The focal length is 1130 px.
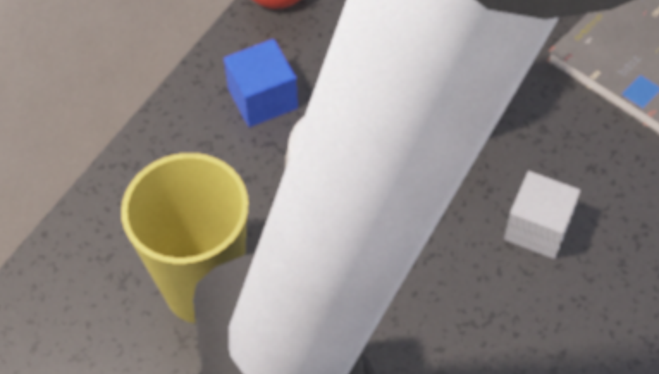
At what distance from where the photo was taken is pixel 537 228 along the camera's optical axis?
0.785 meters

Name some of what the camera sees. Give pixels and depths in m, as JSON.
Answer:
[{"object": "cup", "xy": [186, 223], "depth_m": 0.775}, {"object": "block", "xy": [262, 83], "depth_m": 0.840}]

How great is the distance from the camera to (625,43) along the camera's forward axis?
0.891 meters

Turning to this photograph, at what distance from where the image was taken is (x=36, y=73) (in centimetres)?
119.7

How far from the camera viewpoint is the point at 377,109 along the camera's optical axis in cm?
41.5

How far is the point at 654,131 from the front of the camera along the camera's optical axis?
86.3 cm

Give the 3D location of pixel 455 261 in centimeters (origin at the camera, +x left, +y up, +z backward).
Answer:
(-8.9, -5.2, -80.8)

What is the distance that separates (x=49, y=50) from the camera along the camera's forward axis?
1197 mm

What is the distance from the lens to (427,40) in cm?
37.8

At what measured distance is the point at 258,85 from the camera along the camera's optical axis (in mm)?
840

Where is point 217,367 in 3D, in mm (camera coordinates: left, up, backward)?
(63, -101, -632)
